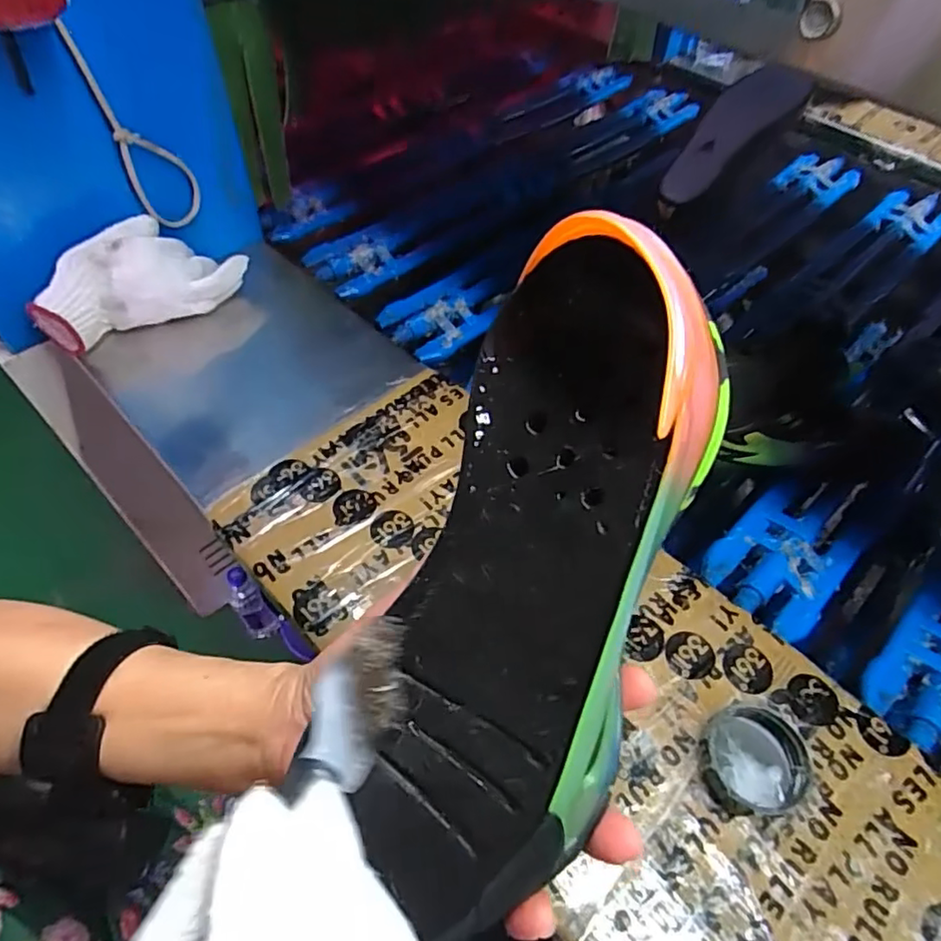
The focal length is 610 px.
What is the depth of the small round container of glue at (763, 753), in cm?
38.4
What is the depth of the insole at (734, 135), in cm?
77.0
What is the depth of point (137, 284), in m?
0.556
